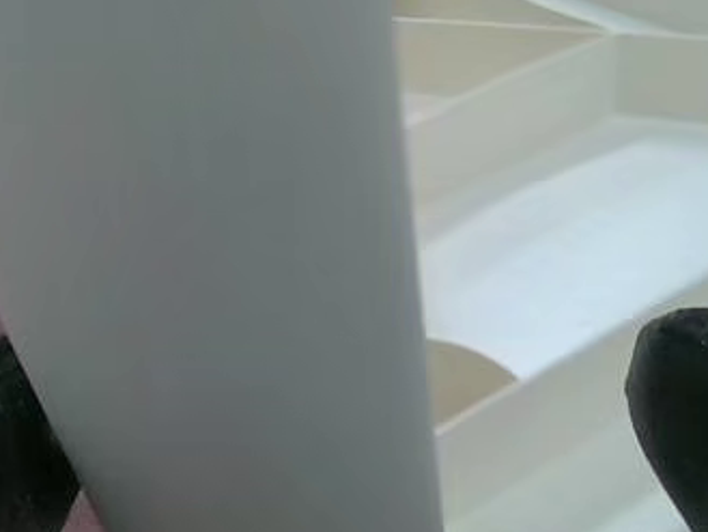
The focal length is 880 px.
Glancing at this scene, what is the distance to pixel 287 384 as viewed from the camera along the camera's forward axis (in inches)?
2.77

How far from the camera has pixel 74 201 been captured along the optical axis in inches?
2.42

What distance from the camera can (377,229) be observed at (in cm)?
7.1

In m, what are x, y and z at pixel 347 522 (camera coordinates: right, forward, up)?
(-0.001, 0.080, -0.024)

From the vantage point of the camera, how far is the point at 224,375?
0.07 meters

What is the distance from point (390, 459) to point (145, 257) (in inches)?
1.26

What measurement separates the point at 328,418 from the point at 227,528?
14 millimetres

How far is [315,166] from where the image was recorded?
0.211 feet

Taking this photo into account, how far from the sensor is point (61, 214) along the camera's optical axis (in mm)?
62

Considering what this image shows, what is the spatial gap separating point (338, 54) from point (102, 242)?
0.02 m

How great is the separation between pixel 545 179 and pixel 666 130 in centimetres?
4.9

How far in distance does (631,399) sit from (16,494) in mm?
68

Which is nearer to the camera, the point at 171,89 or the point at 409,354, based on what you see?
the point at 171,89

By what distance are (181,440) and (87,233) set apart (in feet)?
0.07

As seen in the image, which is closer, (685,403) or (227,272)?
(227,272)

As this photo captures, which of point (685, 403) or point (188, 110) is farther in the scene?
point (685, 403)

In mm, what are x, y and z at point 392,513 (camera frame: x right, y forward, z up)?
(4, 84, -24)

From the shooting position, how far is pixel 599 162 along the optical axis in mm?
296

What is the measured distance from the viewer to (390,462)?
81 millimetres

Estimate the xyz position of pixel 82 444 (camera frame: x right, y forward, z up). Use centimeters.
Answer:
(-2.4, 7.6, -1.6)

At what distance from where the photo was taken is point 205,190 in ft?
0.20
